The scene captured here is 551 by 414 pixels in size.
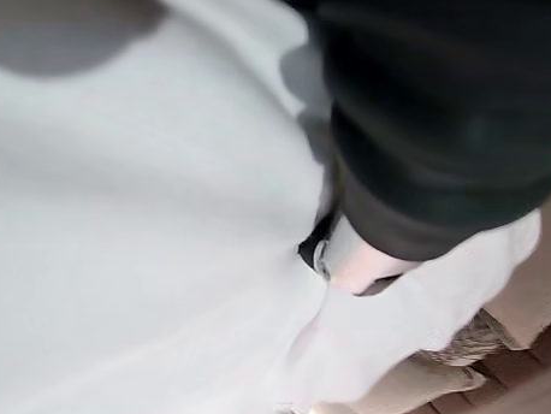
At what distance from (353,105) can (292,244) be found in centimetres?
4.4

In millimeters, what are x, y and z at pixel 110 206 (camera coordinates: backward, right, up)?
(-77, -35, 0)

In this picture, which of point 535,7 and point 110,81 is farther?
point 110,81

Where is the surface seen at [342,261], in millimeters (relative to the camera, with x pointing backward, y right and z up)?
(-93, 16, -14)

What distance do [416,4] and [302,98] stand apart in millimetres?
34

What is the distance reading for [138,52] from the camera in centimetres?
7.3

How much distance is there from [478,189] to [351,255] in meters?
0.030

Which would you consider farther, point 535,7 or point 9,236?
point 9,236

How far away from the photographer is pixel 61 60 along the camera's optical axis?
6.8cm

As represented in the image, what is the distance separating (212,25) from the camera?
0.077 metres

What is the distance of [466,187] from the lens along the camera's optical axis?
67 millimetres

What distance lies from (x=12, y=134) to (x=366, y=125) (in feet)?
0.209

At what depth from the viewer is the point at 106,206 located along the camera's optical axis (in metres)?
0.077

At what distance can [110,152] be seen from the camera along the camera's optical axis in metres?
0.075

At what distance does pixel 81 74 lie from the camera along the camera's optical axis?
70mm

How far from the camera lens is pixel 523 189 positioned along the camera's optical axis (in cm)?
7.0

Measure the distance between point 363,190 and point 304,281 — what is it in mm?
49

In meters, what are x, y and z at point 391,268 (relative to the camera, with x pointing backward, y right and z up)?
(-0.089, 0.027, -0.015)

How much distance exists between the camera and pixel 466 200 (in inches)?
2.76

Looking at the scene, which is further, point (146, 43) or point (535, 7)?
point (146, 43)
